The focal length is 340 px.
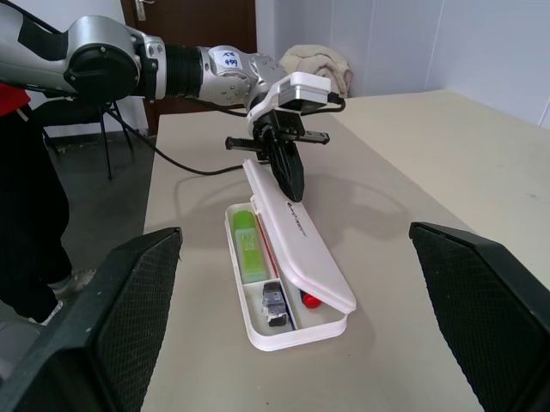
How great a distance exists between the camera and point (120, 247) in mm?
77

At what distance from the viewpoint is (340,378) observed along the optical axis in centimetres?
25.5

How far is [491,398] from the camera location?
0.068m

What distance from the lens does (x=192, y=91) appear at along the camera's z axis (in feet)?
1.270

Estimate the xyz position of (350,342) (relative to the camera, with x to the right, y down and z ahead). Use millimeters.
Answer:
(66, 115, 281)

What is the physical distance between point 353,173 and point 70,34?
401 mm

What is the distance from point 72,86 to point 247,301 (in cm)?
26.4

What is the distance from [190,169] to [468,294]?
48.9cm

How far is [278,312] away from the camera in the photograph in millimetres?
285

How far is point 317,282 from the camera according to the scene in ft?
0.879

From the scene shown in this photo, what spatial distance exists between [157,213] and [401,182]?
35.5 centimetres

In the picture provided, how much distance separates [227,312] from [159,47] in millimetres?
279

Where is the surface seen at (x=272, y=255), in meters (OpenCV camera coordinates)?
(0.003, 0.051, 0.346)

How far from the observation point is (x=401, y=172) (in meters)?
0.541

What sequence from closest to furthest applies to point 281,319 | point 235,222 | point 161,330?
point 161,330
point 281,319
point 235,222

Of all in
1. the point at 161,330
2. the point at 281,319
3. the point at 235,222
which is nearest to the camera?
the point at 161,330

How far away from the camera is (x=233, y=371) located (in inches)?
10.31

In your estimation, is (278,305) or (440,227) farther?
(278,305)

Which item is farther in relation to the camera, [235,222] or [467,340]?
[235,222]

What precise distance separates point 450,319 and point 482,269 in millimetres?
19

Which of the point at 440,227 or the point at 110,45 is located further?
the point at 110,45

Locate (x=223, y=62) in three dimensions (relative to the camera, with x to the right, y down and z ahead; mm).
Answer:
(-52, -162, 384)

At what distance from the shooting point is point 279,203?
339 mm
